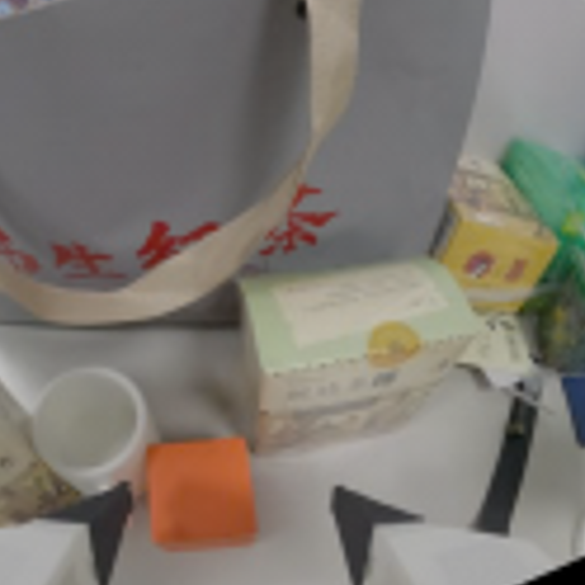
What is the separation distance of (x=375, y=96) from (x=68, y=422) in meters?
0.221

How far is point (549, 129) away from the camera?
0.289 metres

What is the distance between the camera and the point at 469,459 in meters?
0.238

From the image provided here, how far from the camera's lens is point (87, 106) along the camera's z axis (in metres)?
0.103

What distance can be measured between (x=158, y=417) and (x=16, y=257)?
0.442 ft

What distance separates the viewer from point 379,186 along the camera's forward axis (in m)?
0.187

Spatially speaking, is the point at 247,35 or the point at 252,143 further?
the point at 252,143

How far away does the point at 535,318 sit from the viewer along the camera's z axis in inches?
12.88

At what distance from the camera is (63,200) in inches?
5.22

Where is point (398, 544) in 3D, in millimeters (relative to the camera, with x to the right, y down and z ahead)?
(28, 60, 84)

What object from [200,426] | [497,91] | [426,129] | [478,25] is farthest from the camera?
[497,91]

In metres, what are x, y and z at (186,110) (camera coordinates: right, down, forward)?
(-0.031, -0.057, 0.117)

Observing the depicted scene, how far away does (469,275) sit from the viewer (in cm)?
26.6

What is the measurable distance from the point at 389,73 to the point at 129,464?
20.6 cm

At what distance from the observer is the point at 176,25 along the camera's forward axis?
91 millimetres

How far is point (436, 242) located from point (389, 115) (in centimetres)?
12.3

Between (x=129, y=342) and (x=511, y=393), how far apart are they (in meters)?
0.290

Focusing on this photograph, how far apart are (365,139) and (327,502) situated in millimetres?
192

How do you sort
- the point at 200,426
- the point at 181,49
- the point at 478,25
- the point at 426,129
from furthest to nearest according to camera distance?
1. the point at 200,426
2. the point at 426,129
3. the point at 478,25
4. the point at 181,49

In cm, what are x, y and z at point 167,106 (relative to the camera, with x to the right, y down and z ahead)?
(-3.6, -5.8, 11.4)

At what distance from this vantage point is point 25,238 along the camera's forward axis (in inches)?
5.86

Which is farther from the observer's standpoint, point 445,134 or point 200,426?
point 200,426

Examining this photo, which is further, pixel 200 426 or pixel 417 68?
pixel 200 426
